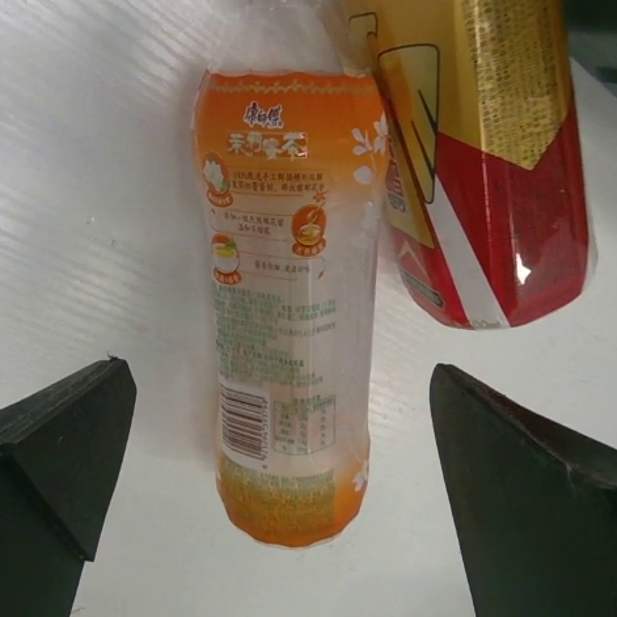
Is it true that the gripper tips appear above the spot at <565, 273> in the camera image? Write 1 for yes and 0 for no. 0
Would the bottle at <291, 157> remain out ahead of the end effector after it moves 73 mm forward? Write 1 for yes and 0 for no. 0
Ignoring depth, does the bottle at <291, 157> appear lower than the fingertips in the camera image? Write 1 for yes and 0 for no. 0
